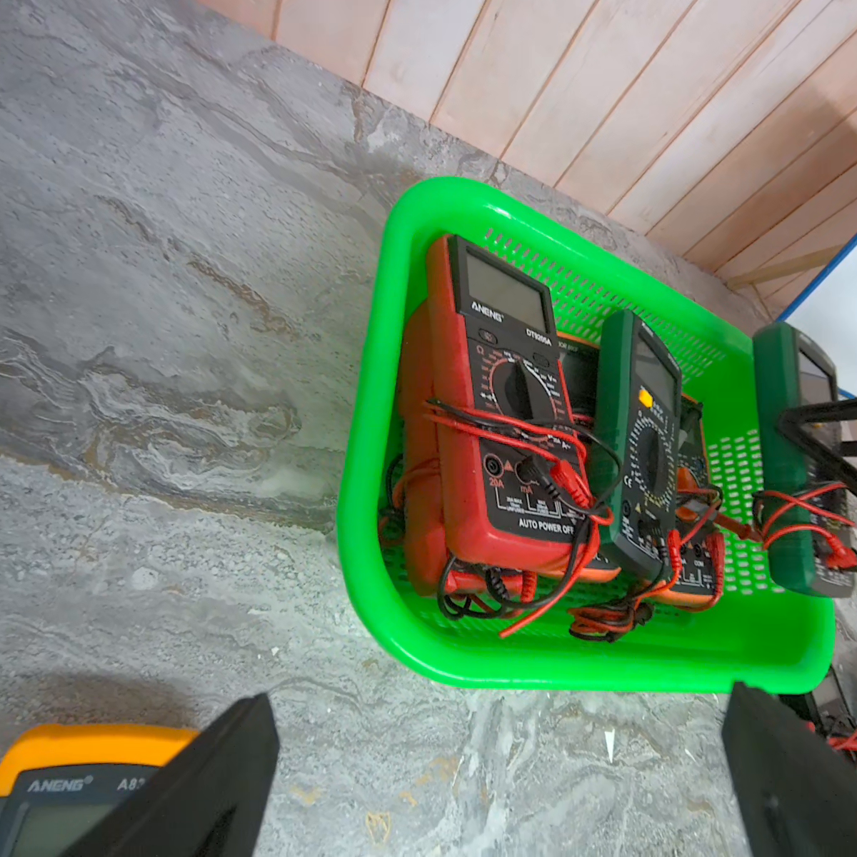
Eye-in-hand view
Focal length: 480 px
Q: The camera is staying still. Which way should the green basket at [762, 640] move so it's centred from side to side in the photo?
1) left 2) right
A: 1
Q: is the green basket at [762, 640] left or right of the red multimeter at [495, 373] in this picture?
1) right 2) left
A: 1
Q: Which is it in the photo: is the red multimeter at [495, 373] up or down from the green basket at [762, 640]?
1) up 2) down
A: 1
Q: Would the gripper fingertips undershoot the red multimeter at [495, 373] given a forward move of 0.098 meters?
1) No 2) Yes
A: 2
